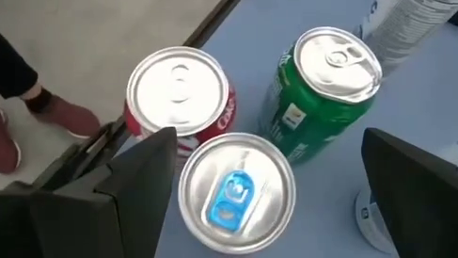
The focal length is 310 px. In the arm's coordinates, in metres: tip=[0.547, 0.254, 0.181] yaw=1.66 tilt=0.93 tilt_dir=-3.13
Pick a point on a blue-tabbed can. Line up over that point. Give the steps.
Blue-tabbed can: at (236, 193)
Going straight down, the gripper lands at: (258, 172)
Gap right in the picture ≈ -0.010 m
Gap up in the picture ≈ -0.010 m
Picture right, in the arm's axes = (cos(yaw), sin(yaw)) = (cos(1.66), sin(1.66)) = (-0.089, 0.996)
Picture up, in the arm's axes = (-sin(yaw), cos(yaw)) = (-0.996, -0.089)
Move = gap right × picture right + gap up × picture up = -0.010 × (-0.089, 0.996) + (-0.010) × (-0.996, -0.089) = (0.011, -0.009) m
New position = tip + move = (0.547, 0.254) + (0.011, -0.009) = (0.558, 0.245) m
Length of the move = √(0.011² + (-0.009)²) = 0.014 m
Already lined up (within 0.02 m)? 0.014 < 0.02, so yes
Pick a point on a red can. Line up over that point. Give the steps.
Red can: at (177, 93)
Going straight down, the gripper lands at: (258, 172)
Gap right in the picture ≈ -0.042 m
Gap up in the picture ≈ 0.040 m
Picture right, in the arm's axes = (cos(yaw), sin(yaw)) = (cos(1.66), sin(1.66)) = (-0.089, 0.996)
Picture up, in the arm's axes = (-sin(yaw), cos(yaw)) = (-0.996, -0.089)
Move = gap right × picture right + gap up × picture up = -0.042 × (-0.089, 0.996) + 0.040 × (-0.996, -0.089) = (-0.036, -0.045) m
New position = tip + move = (0.547, 0.254) + (-0.036, -0.045) = (0.511, 0.209) m
Length of the move = √((-0.036)² + (-0.045)²) = 0.058 m
Already lined up (within 0.02 m)? 0.058 ≥ 0.02, so no
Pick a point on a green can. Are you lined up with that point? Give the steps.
Green can: at (327, 87)
Going straight down, the gripper lands at: (258, 172)
Gap right in the picture ≈ 0.042 m
Gap up in the picture ≈ 0.053 m
Picture right, in the arm's axes = (cos(yaw), sin(yaw)) = (cos(1.66), sin(1.66)) = (-0.089, 0.996)
Picture up, in the arm's axes = (-sin(yaw), cos(yaw)) = (-0.996, -0.089)
Move = gap right × picture right + gap up × picture up = 0.042 × (-0.089, 0.996) + 0.053 × (-0.996, -0.089) = (-0.057, 0.037) m
New position = tip + move = (0.547, 0.254) + (-0.057, 0.037) = (0.490, 0.291) m
Length of the move = √((-0.057)² + 0.037²) = 0.068 m
Lined up (within 0.02 m)? 0.068 ≥ 0.02, so no
